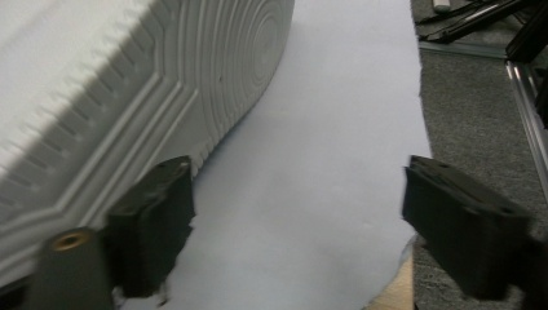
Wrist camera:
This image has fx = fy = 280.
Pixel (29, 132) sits 7 cm from the camera.
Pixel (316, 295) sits 13 cm from the camera.
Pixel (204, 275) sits 13 cm from the camera.
